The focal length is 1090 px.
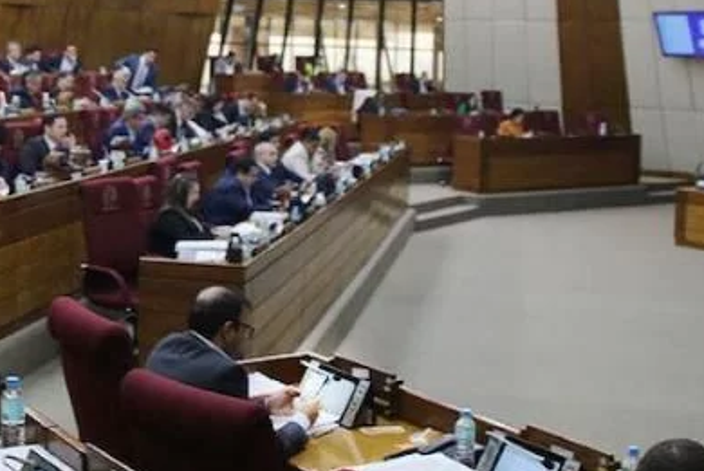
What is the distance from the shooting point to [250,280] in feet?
17.1

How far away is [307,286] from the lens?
6.71 meters

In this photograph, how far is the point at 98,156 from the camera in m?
8.87

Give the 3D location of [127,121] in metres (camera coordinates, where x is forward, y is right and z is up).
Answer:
(9.23, -1.92, 0.97)

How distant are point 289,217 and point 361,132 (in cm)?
860

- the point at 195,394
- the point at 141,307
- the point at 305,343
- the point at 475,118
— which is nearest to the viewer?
the point at 195,394

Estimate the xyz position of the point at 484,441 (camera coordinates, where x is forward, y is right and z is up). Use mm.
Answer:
(3265, 393, -610)

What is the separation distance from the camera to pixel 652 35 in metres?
15.8

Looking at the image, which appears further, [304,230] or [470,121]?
[470,121]

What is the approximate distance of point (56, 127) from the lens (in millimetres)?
7646

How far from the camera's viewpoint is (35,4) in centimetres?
1533

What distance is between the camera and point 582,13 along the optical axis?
53.7ft

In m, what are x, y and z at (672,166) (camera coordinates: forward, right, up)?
(16.03, 4.69, 1.01)

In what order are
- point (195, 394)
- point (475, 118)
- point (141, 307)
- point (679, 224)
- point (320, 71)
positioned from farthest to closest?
point (320, 71) → point (475, 118) → point (679, 224) → point (141, 307) → point (195, 394)

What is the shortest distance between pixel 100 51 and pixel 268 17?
307cm

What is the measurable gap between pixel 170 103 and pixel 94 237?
5749mm

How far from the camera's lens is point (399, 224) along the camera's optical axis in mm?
11322

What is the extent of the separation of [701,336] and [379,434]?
4772mm

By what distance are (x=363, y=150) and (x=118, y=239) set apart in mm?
7037

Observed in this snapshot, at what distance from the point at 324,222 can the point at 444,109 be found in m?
9.55

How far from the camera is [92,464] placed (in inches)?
103

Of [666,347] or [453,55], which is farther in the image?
[453,55]

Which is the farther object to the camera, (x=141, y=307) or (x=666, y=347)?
(x=666, y=347)
